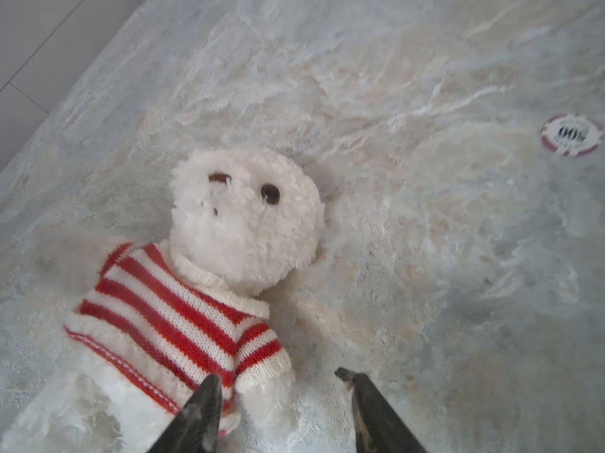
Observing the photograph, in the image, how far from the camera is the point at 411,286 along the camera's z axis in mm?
220

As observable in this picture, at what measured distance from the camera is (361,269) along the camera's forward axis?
0.765 ft

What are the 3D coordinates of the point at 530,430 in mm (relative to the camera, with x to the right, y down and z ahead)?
(149, 126, 173)

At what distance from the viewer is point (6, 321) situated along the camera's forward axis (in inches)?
11.12

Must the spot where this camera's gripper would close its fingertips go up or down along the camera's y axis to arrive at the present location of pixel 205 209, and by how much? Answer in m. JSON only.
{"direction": "up", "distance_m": 0.066}

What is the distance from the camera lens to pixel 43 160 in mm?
391

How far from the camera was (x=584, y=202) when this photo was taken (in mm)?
225

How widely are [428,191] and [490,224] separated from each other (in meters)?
0.05

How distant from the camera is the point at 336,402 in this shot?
0.20 metres

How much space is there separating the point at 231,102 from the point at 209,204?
244 millimetres

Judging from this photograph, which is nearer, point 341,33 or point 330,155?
point 330,155

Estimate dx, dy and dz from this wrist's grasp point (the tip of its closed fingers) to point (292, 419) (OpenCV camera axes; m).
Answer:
(0.002, 0.067, 0.077)

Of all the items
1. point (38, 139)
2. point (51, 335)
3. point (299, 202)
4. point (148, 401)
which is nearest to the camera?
point (148, 401)

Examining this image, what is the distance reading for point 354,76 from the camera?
0.33 m

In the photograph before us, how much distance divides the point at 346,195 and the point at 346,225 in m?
0.03

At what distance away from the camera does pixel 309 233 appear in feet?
0.70

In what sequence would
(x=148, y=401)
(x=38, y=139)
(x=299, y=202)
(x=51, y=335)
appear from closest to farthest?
(x=148, y=401) → (x=299, y=202) → (x=51, y=335) → (x=38, y=139)

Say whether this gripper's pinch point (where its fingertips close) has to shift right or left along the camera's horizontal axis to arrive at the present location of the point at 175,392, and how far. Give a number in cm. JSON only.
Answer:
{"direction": "left", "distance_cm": 6.6}

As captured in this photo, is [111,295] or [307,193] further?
[307,193]

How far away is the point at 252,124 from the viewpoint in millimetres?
329

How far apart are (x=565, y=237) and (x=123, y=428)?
34.6cm

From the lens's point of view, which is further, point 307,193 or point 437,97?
point 437,97

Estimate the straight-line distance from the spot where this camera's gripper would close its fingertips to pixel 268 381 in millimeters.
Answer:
78

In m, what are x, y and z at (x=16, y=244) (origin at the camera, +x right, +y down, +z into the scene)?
(-0.409, 0.022, 0.330)

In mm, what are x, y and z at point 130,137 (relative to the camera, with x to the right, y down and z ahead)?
(-258, -123, 368)

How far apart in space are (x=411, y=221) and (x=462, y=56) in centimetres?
19.6

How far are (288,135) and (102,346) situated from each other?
0.26 m
